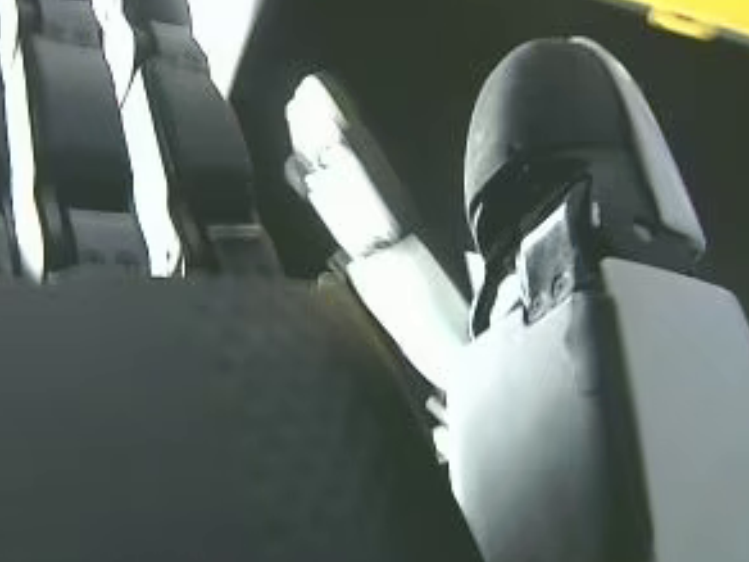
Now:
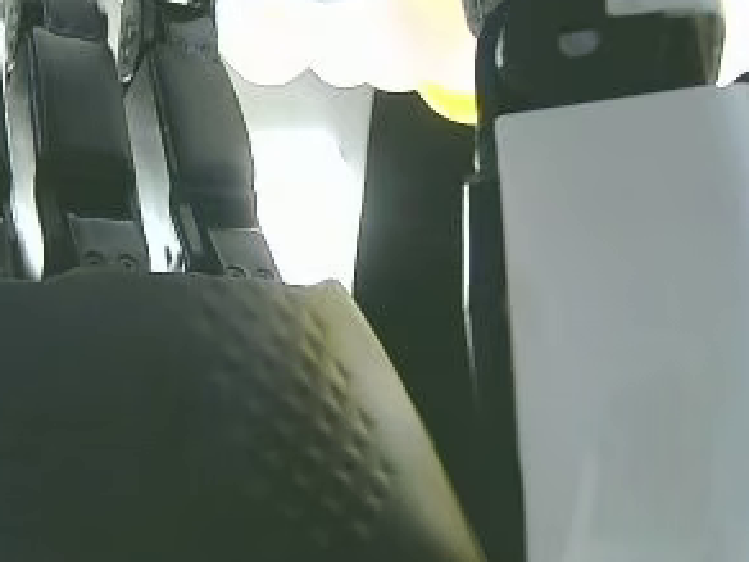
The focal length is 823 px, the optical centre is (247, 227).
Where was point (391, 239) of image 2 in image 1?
[262, 41]
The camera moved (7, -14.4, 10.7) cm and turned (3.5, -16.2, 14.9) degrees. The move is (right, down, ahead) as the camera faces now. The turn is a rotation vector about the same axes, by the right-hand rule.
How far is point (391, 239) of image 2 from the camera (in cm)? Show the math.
Same point in image 1: (262, 41)
Lens distortion: small
With the camera's turn undone = (262, 41) rotated by (-3.5, 16.2, -14.9) degrees = (454, 59)
Disparity in y = 59 - 239 = -180 px
Pixels from centre = 59 - 227 = -168 px
Depth = (focal length * move down - pixels from centre * move ahead) / disparity = (823 * (-14.4) - (-168) * 10.7) / (-180) = (-11851.2 - (-1797.6)) / (-180) = -10053.6 / (-180) = 55.9 cm
